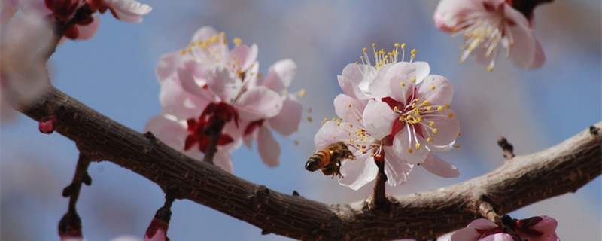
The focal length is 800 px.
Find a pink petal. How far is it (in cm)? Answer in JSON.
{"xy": [524, 41], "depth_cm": 19.3}
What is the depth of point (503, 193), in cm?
18.6
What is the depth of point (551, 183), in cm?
18.6
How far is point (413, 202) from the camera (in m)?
0.186
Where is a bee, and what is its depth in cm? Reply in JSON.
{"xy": [329, 159], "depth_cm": 17.0}
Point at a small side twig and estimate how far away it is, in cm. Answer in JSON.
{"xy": [380, 185], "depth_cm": 17.9}
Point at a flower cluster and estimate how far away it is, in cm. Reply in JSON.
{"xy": [224, 99], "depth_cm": 21.9}
